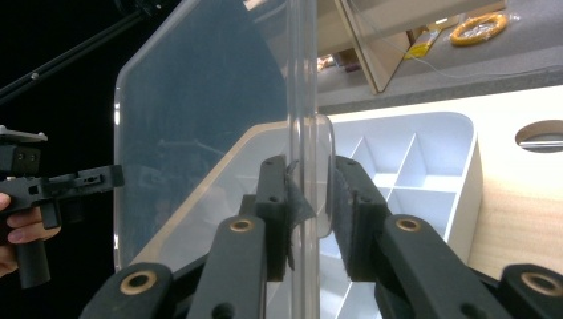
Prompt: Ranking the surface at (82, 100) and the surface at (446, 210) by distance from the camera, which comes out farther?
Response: surface at (82, 100)

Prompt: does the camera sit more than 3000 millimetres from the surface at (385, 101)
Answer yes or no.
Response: no

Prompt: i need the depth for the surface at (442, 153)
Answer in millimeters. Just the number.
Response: 291

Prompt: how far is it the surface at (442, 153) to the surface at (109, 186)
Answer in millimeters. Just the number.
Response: 352

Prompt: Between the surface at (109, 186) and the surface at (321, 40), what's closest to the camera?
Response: surface at (109, 186)

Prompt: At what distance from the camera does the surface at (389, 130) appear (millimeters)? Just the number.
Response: 311

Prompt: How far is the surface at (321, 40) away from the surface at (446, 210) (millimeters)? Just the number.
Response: 1727

